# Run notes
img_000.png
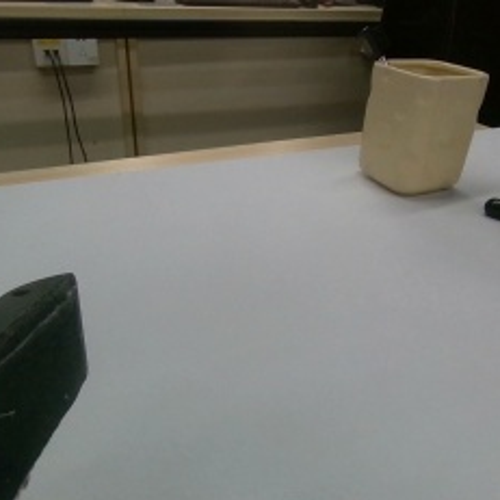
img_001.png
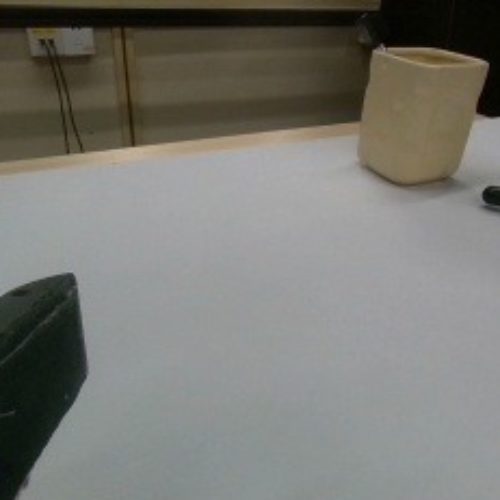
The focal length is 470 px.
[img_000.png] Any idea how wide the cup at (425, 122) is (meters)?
0.098
